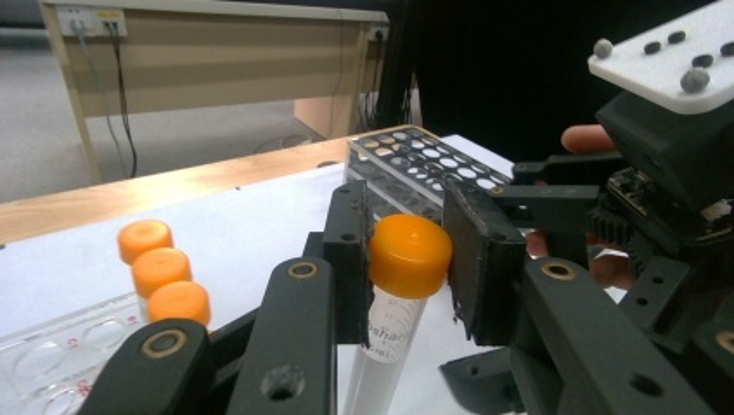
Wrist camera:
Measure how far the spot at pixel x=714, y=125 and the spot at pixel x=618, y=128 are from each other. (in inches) I get 1 inch.
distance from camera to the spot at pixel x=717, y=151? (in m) 0.11 meters from the camera.
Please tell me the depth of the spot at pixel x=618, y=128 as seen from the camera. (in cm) 13 centimeters, roughly.
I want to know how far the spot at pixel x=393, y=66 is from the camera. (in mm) Looks like 1483 millimeters.
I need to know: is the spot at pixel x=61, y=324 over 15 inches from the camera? nope
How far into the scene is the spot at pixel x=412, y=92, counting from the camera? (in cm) Maybe 160 centimeters.
